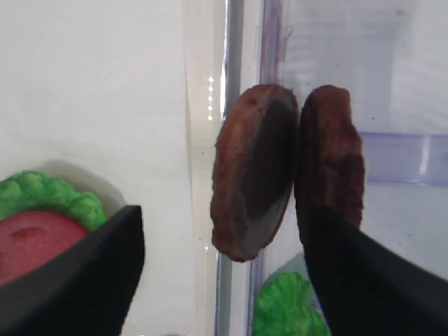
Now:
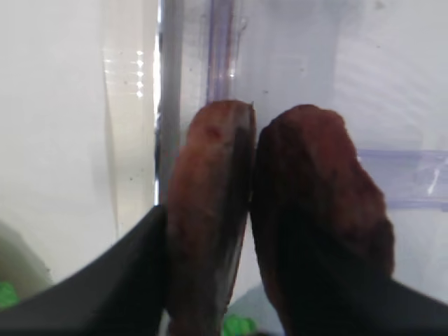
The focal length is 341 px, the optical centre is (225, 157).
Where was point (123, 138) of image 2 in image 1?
[197, 121]
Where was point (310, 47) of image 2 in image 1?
[343, 46]
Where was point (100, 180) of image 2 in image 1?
[180, 155]
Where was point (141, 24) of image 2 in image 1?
[212, 36]
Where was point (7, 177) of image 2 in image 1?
[115, 151]
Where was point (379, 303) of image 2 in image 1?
on the gripper
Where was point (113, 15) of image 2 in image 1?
[193, 30]
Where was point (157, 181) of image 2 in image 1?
hidden
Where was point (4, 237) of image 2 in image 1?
[110, 197]
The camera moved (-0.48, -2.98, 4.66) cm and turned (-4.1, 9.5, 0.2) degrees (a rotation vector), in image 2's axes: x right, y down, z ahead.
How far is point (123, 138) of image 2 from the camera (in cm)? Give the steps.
In image 1: (197, 121)
Lens distortion: small
Corrected for the turn = (197, 121) rotated by (4.1, -9.5, -0.2) degrees = (138, 95)
Parallax in y = 95 - 138 = -43 px
Pixels from centre = 95 - 157 = -62 px
Depth = (focal length * move down - pixels from centre * move ahead) / parallax = (341 * (-2.98) - (-62) * 4.66) / (-43) = (-1016.18 - (-288.92)) / (-43) = -727.26 / (-43) = 16.9 cm
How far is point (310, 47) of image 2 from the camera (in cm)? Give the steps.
In image 1: (343, 46)
Lens distortion: small
Corrected for the turn = (343, 46) rotated by (4.1, -9.5, -0.2) degrees = (284, 23)
Parallax in x = 284 - 310 = -26 px
Pixels from centre = 284 - 225 = 59 px
Depth = (focal length * move right - pixels from centre * move ahead) / parallax = (341 * (-0.48) - 59 * 4.66) / (-26) = (-163.68 - 274.94) / (-26) = -438.62 / (-26) = 16.9 cm
